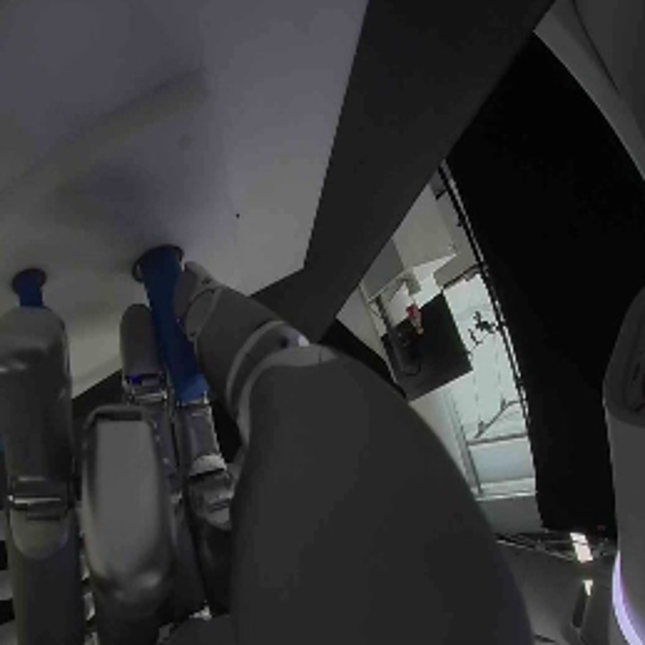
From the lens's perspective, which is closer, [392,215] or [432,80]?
[432,80]

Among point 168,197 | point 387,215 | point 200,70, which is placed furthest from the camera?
point 387,215

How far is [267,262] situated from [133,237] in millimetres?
108

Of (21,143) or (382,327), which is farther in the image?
(382,327)

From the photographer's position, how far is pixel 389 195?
0.23 m

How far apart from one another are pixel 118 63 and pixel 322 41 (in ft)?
0.19

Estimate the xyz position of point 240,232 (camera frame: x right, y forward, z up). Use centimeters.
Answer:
(-3.8, 15.9, 3.5)

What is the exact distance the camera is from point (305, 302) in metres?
0.35

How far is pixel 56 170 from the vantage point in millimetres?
66

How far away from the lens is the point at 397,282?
161.4 cm

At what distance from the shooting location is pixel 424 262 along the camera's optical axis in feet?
5.30

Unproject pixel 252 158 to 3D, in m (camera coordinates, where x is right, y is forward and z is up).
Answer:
(-0.024, 0.120, 0.049)

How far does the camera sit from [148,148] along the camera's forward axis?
82 mm

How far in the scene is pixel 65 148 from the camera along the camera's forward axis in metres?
0.07

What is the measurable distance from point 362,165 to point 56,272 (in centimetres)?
14.5

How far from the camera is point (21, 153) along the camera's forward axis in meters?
0.06

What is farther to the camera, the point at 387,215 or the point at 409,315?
the point at 409,315

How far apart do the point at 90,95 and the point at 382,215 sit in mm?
213

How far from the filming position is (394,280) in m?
1.57

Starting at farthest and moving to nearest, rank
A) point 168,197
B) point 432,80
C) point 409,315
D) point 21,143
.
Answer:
point 409,315
point 432,80
point 168,197
point 21,143

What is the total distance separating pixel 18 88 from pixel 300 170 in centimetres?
11.1

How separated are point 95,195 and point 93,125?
1.9cm

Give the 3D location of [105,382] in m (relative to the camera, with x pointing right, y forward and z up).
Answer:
(-0.162, 0.217, -0.031)
